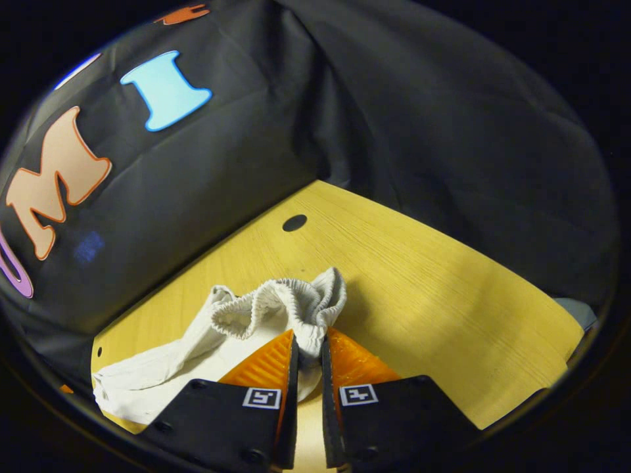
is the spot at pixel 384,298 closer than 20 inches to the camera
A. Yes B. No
A.

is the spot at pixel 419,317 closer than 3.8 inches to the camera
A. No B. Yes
A.

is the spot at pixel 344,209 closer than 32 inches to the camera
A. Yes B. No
A.

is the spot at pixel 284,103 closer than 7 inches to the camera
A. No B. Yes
A.

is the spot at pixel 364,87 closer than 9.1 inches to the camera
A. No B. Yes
A.

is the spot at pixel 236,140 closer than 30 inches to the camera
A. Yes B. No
A.

